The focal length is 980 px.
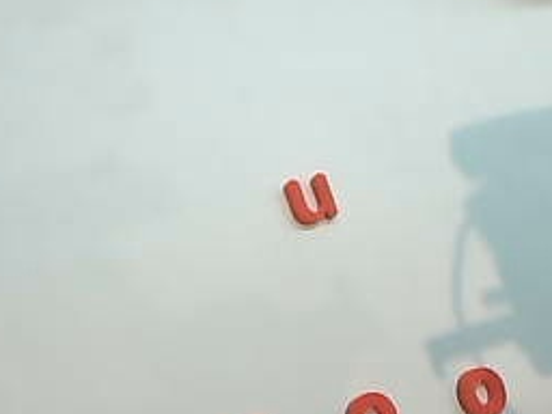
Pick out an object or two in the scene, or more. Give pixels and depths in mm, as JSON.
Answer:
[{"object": "tabletop", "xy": [16, 132], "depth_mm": 460}]

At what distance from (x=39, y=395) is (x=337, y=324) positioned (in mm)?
140

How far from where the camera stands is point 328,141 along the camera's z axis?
50.5cm

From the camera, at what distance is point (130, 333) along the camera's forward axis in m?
0.44

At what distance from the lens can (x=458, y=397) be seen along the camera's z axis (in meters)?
0.48

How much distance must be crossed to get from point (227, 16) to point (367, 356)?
19.1 centimetres

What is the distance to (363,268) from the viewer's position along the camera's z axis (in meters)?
0.49

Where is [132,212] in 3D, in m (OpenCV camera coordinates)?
(-0.067, 0.002, 0.463)

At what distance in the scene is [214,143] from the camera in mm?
486

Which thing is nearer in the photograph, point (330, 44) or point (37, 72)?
point (37, 72)

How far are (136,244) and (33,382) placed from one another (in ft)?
0.25

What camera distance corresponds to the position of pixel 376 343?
0.47 metres

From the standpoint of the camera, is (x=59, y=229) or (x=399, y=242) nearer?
(x=59, y=229)

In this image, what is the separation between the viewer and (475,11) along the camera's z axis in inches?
22.14

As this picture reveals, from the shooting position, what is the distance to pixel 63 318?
437 millimetres

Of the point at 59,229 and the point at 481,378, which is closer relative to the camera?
the point at 59,229

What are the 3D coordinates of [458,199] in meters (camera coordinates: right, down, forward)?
(0.097, -0.004, 0.515)

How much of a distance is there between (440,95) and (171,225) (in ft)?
0.56
